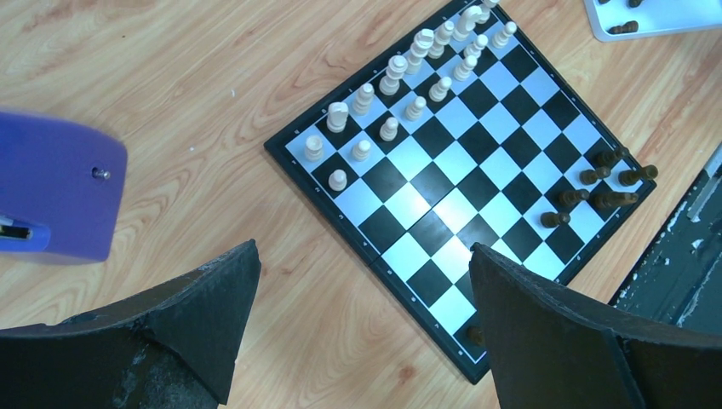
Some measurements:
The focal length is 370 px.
* **lateral move to align with the purple stapler located at <64, 162>:** 209mm to the left
* **range to the board located at <452, 187> from gripper tips:** 214mm
* **axial distance tip to the purple stapler located at <64, 162>:** 101mm
